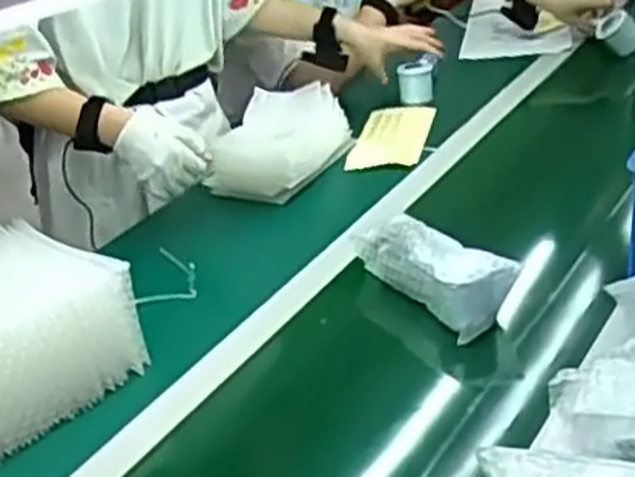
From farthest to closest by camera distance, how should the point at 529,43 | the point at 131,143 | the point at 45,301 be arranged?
the point at 529,43 > the point at 131,143 > the point at 45,301

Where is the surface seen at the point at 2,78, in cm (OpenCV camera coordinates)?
(-37.9, -19.2, 110.4)

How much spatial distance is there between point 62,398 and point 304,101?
1.919 feet

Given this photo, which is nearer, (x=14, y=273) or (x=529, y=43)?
(x=14, y=273)

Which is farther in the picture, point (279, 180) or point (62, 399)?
point (279, 180)

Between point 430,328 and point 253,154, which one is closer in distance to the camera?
point 430,328

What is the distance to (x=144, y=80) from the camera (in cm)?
126.2

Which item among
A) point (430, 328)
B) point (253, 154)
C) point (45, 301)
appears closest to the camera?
point (45, 301)

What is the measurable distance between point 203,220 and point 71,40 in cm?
27.5

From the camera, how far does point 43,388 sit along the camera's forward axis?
854 millimetres

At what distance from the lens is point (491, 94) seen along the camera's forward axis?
1492mm

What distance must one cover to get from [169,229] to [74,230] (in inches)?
7.48

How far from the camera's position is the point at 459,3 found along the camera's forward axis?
71.76 inches

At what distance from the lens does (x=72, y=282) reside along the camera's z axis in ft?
2.904

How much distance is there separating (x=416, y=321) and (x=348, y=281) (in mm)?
89

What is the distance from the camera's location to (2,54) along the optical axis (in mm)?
1130

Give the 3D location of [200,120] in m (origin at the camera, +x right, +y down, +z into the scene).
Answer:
(-0.169, -0.169, 1.325)

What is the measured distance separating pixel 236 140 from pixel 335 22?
10.42 inches

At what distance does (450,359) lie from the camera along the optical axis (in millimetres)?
952

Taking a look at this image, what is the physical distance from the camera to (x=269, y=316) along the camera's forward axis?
105.2cm

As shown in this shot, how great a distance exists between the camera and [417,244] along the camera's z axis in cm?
96.8

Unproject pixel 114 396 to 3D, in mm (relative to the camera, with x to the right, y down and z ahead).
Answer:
(-208, 162, 930)

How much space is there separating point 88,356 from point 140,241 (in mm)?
272
